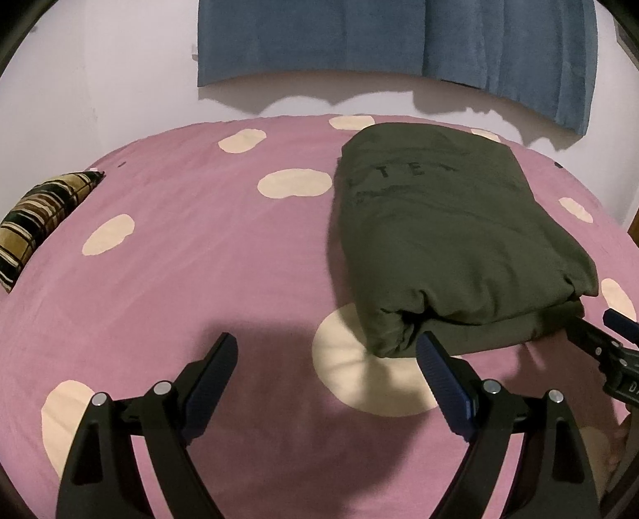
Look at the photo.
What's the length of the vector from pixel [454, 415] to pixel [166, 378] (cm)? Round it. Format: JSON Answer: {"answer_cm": 18}
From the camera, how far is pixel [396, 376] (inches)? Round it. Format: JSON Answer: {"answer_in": 6}
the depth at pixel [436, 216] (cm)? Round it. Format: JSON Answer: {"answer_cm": 16}
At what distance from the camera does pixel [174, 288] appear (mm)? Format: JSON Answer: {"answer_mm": 210}
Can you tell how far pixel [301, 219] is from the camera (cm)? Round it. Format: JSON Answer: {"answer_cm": 28}
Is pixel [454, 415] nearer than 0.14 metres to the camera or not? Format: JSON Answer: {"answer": true}
